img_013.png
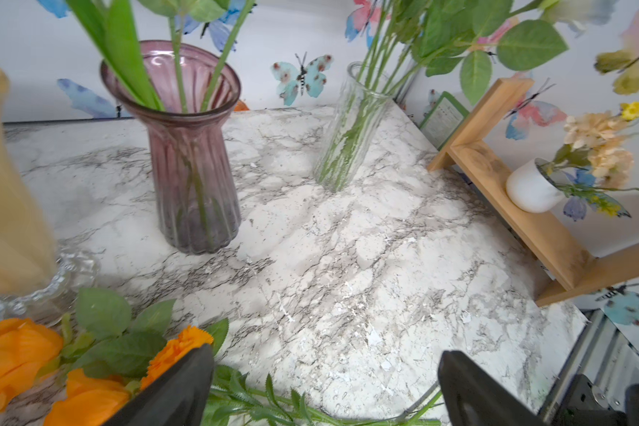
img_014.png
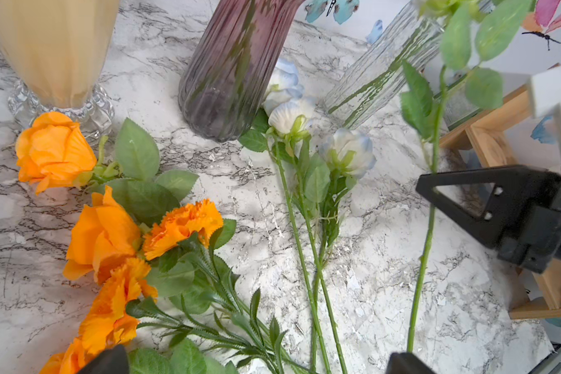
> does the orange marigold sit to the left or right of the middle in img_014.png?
left
